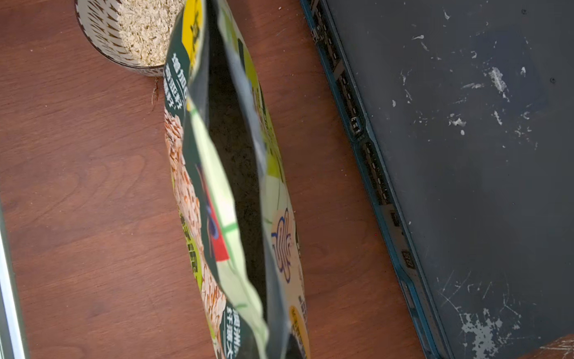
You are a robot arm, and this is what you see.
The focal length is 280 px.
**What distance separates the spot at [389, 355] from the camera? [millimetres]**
Approximately 274 millimeters.

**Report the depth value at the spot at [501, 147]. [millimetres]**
Approximately 274 millimeters.

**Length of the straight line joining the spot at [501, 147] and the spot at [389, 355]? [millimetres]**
Approximately 214 millimeters.

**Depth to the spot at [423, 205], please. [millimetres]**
Approximately 255 millimeters.

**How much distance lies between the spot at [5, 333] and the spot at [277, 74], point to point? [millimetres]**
Approximately 341 millimeters.

